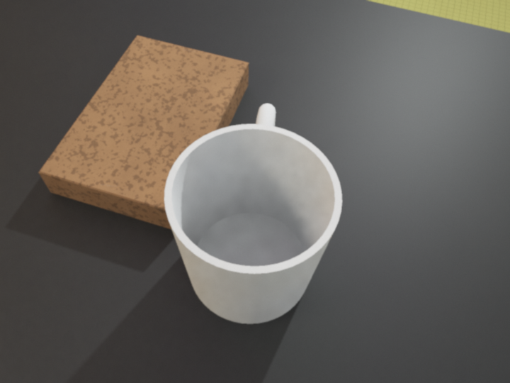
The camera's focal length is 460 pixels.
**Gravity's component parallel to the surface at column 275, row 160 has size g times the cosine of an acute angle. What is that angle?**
3°

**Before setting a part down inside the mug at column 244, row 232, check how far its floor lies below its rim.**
7.7 centimetres

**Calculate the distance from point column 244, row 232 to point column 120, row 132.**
10.6 centimetres

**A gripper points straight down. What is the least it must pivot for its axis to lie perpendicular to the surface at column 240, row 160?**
87°

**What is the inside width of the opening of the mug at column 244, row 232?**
7.6 centimetres

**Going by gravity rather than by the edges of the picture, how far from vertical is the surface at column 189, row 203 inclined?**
3°

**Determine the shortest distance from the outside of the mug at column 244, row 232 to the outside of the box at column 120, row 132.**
1.1 centimetres

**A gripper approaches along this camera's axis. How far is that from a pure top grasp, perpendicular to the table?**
33°

